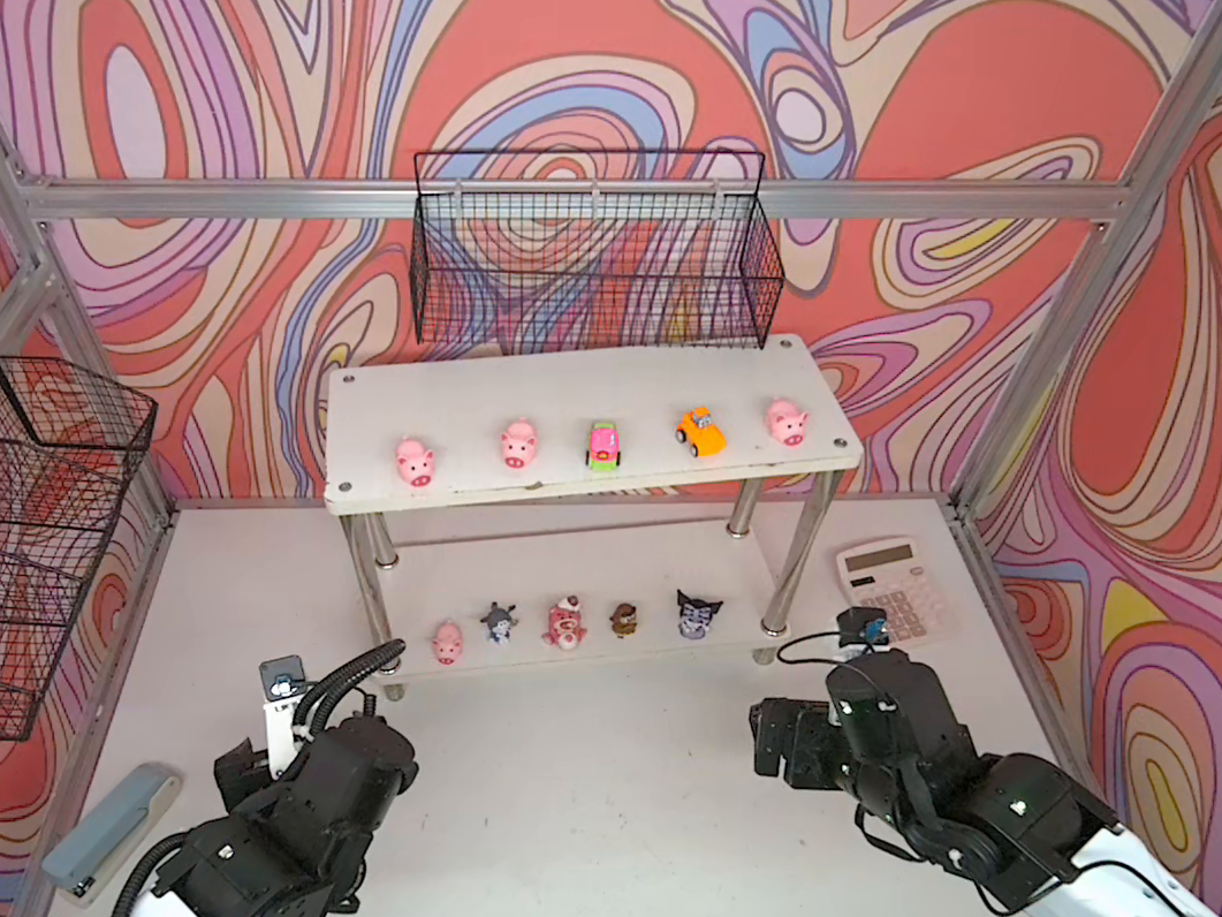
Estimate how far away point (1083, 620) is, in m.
1.024
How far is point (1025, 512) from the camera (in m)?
1.144
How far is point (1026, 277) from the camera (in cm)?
100.8
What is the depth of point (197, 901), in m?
0.503
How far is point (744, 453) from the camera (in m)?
0.790
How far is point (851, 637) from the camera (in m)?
0.663
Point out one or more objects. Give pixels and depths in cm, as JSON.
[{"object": "orange toy car", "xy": [705, 440], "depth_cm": 77.5}, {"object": "pink green toy car", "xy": [602, 454], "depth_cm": 74.9}, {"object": "dark purple figure toy", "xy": [696, 614], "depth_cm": 96.2}]
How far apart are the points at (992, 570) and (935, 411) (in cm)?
24.9
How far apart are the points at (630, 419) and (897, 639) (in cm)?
49.7
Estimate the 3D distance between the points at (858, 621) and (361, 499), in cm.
43.1
